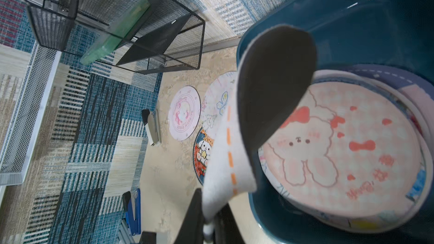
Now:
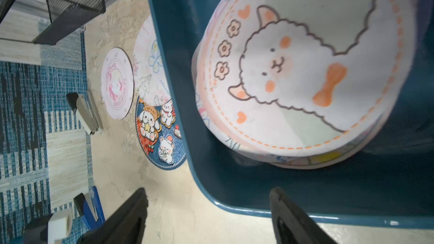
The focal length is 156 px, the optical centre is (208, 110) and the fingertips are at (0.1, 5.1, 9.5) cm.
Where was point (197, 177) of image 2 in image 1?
[255, 209]
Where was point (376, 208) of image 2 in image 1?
out of view
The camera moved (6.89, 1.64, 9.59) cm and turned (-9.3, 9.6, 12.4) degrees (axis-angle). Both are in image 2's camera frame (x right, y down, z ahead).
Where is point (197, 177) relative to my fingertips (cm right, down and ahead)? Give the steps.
Same point in image 1: (255, 209)
Lens distortion: small
Corrected for the turn = (255, 209) rotated by (9.3, -9.6, -12.4) degrees = (240, 165)
Parallax in x = 240 - 197 = 43 px
Pixels from centre = 240 - 208 = 32 px
Depth = (focal length * move right - pixels from centre * move ahead) / parallax = (156 * 6.89 - 32 * 9.59) / 43 = (1074.84 - 306.88) / 43 = 767.96 / 43 = 17.9 cm
Right of the camera ≈ -1.2 cm
Down from the camera ≈ 7.2 cm
From the fingertips = (right, down, depth) - fingertips = (-1.2, 7.2, 17.9) - (0.1, 5.1, 9.5) = (-1.3, 2.1, 8.4) cm
Between the fingers? no
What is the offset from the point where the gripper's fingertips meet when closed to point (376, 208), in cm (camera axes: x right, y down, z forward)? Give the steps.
Same point in image 1: out of view, so can't triangulate
Depth ≈ 10.5 cm
Right of the camera ≈ 11.3 cm
Down from the camera ≈ 6.1 cm
From the fingertips = (right, down, depth) - fingertips = (11.3, 6.1, 10.5) - (0.1, 5.1, 9.5) = (11.2, 1.0, 1.0) cm
Between the fingers? no
